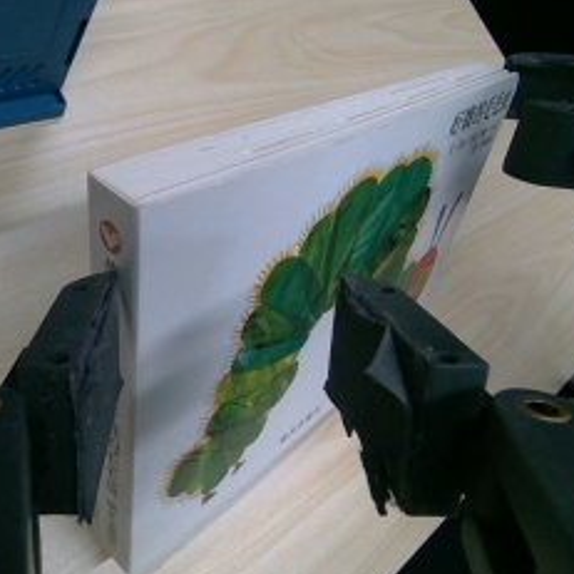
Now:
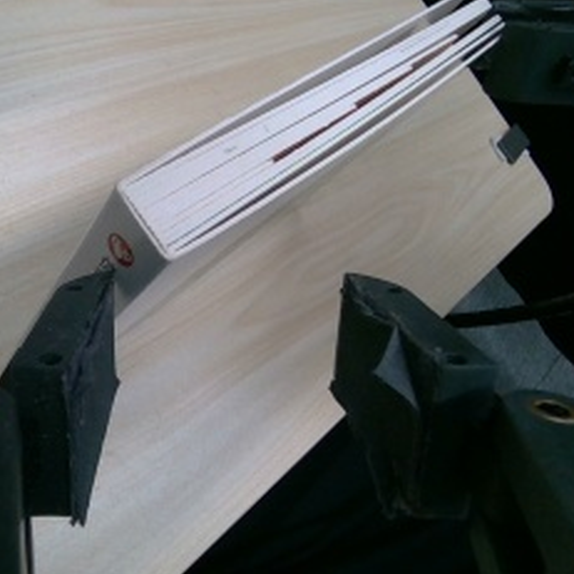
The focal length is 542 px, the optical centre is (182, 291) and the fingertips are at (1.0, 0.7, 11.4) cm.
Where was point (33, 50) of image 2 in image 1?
[132, 130]
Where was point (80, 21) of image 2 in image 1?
[179, 97]
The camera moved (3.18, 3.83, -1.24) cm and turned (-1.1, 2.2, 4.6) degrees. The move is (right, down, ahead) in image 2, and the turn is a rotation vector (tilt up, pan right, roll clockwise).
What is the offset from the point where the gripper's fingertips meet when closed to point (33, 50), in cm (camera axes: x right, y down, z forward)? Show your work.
In image 1: (132, 130)
Lens distortion: small
Corrected for the turn = (132, 130) rotated by (1.1, -2.2, -4.6) degrees = (97, 123)
Parallax in y = 123 − 50 = 73 px
Pixels from centre = 123 − 291 = -168 px
Depth = (focal length × move down − pixels from centre × move ahead) ÷ parallax = (542 × 3.83 − (-168) × (-1.24)) ÷ 73 = (2075.86 − 208.32) ÷ 73 = 1867.54 ÷ 73 = 25.6 cm
Right of the camera = (x − centre x) × depth ÷ focal length = (33 − 182) × 25.6 ÷ 542 = -7.0 cm
Down from the camera = (y − centre y) × depth ÷ focal length = (50 − 291) × 25.6 ÷ 542 = -11.4 cm
Offset = (right, down, depth) − fingertips = (-7.0, -11.4, 25.6) − (1.0, 0.7, 11.4) = (-8.0, -12.1, 14.2) cm
If I closed now, would that point be between the fingertips? no
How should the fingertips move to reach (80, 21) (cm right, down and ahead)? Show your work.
In image 1: (179, 97)
Lens distortion: small
Corrected for the turn = (179, 97) rotated by (1.1, -2.2, -4.6) degrees = (142, 87)
Parallax in y = 87 − 21 = 66 px
Pixels from centre = 87 − 291 = -204 px
Depth = (focal length × move down − pixels from centre × move ahead) ÷ parallax = (542 × 3.83 − (-204) × (-1.24)) ÷ 66 = (2075.86 − 252.96) ÷ 66 = 1822.9 ÷ 66 = 27.6 cm
Right of the camera = (x − centre x) × depth ÷ focal length = (80 − 182) × 27.6 ÷ 542 = -5.2 cm
Down from the camera = (y − centre y) × depth ÷ focal length = (21 − 291) × 27.6 ÷ 542 = -13.7 cm
Offset = (right, down, depth) − fingertips = (-5.2, -13.7, 27.6) − (1.0, 0.7, 11.4) = (-6.2, -14.4, 16.2) cm
If I closed now, would that point be between the fingertips? no
